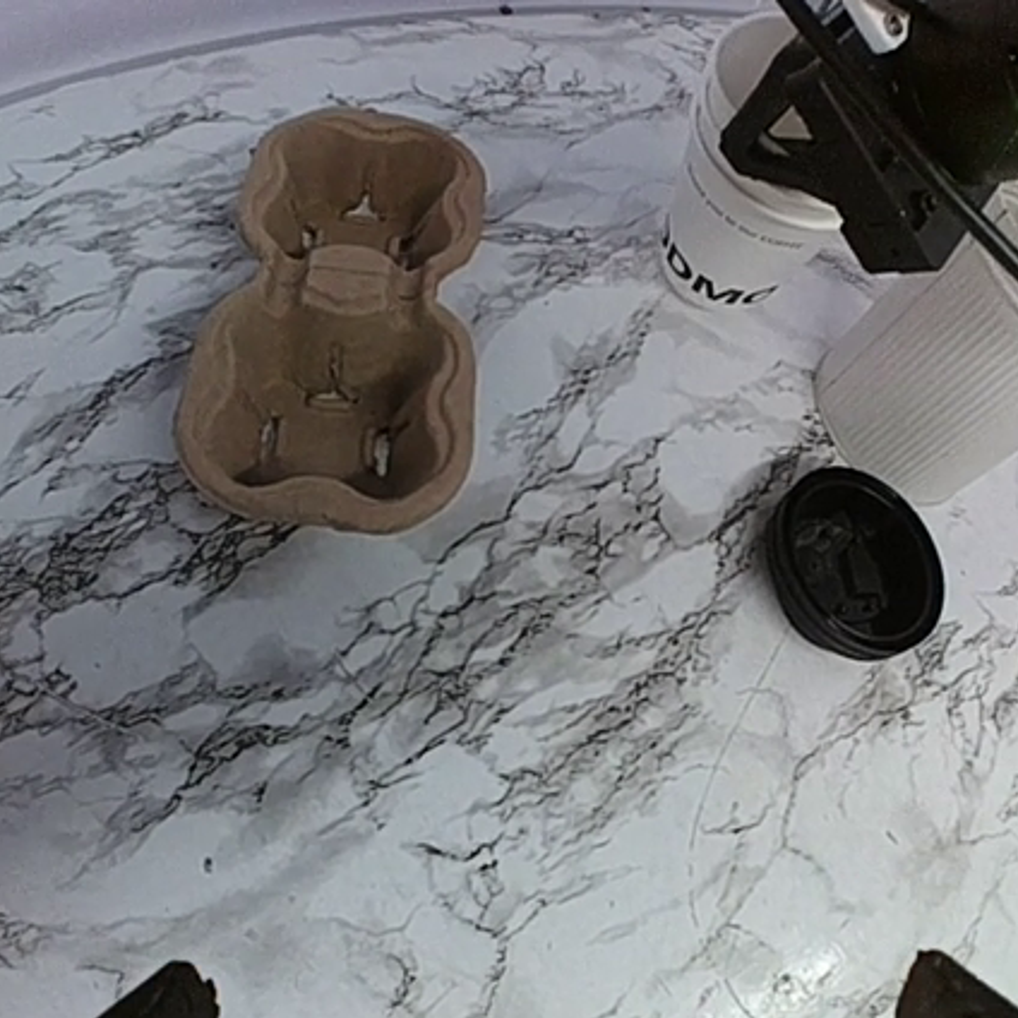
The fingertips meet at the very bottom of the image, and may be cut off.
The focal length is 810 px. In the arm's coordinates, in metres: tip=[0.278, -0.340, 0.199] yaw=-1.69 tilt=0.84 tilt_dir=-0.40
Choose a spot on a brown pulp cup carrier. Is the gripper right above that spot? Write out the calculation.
Brown pulp cup carrier: at (327, 402)
Going straight down, the gripper lands at: (397, 934)
Offset right in the picture ≈ -0.039 m
Offset up in the picture ≈ 0.203 m
Picture right, in the arm's axes = (cos(yaw), sin(yaw)) = (cos(-1.69), sin(-1.69)) = (-0.119, -0.993)
Picture up, in the arm's axes = (-sin(yaw), cos(yaw)) = (0.993, -0.119)
Move = offset right * picture right + offset up * picture up = -0.039 * (-0.119, -0.993) + 0.203 * (0.993, -0.119) = (0.206, 0.015) m
New position = tip + move = (0.278, -0.340) + (0.206, 0.015) = (0.484, -0.325) m
Length of the move = sqrt(0.206^2 + 0.015^2) = 0.207 m
Lined up (within 0.02 m)? 0.207 >= 0.02, so no
